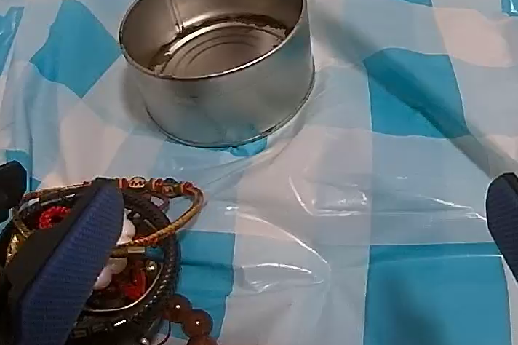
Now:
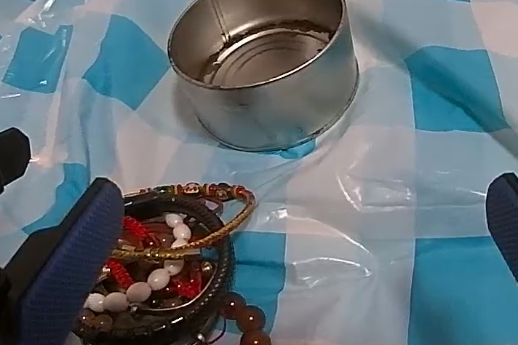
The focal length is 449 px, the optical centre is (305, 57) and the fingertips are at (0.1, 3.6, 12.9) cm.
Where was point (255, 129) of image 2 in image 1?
[206, 124]
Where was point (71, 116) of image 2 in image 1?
[16, 101]
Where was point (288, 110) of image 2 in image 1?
[241, 106]
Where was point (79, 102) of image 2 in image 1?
[25, 87]
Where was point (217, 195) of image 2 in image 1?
[163, 190]
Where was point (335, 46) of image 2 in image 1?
[292, 42]
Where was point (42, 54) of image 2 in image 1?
out of view
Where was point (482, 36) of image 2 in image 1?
[444, 42]
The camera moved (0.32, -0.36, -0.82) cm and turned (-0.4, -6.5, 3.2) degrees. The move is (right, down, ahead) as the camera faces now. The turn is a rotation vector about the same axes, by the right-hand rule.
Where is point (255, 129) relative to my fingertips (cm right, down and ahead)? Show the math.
In image 1: (206, 124)
Lens distortion: small
Corrected for the turn = (206, 124) rotated by (0.4, 6.5, -3.2) degrees = (262, 124)
Disparity in x = 262 - 255 = 7 px, too small to triangulate
Depth by eye ≈ 22.1 cm
Right of the camera = (x - centre x) · depth / focal length = (255 - 305) · 22.1 / 449 = -2.5 cm
Down from the camera = (y - centre y) · depth / focal length = (129 - 57) · 22.1 / 449 = 3.5 cm
From the fingertips = (right, down, depth) - fingertips = (-2.5, 3.5, 22.1) - (0.1, 3.6, 12.9) = (-2.6, -0.1, 9.2) cm
Would closing now pinch that exact spot? no
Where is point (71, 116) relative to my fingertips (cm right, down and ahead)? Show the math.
In image 1: (16, 101)
Lens distortion: too large to triangulate
Depth by eye ≈ 23.9 cm
Right of the camera ≈ -13.9 cm
Down from the camera ≈ 3.5 cm
From the fingertips = (right, down, depth) - fingertips = (-13.9, 3.5, 23.9) - (0.1, 3.6, 12.9) = (-14.0, -0.1, 11.0) cm
Would closing now pinch that exact spot? no
